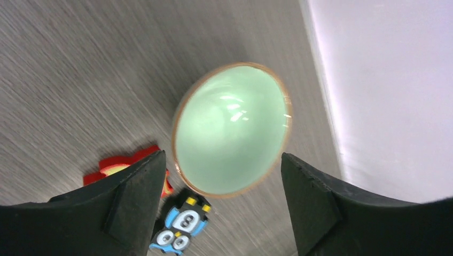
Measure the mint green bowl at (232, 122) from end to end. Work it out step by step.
Physical span: about 11.6 cm
Endpoints: (222, 197), (240, 62)
Span in the image = sqrt((240 - 222)^2 + (197 - 62)^2) = 136 px
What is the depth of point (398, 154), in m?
0.338
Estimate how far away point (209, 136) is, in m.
0.224
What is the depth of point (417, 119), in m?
0.280
